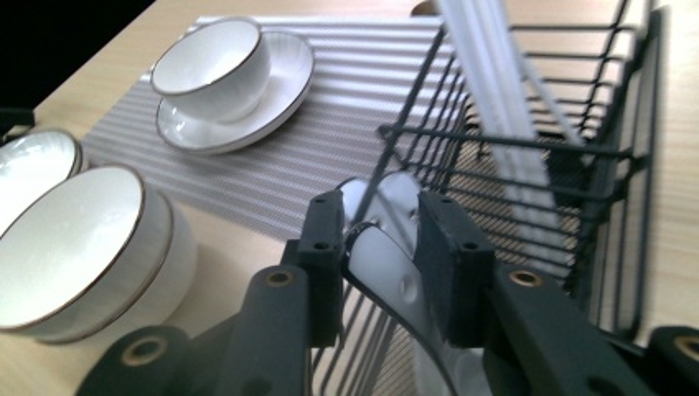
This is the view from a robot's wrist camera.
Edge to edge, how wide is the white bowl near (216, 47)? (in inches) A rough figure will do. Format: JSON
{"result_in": 5}

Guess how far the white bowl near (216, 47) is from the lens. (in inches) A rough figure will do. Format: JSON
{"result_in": 15}

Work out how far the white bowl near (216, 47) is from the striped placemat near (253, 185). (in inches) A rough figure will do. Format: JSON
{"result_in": 7}

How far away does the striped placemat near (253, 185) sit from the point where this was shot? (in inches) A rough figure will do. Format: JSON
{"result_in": 13}

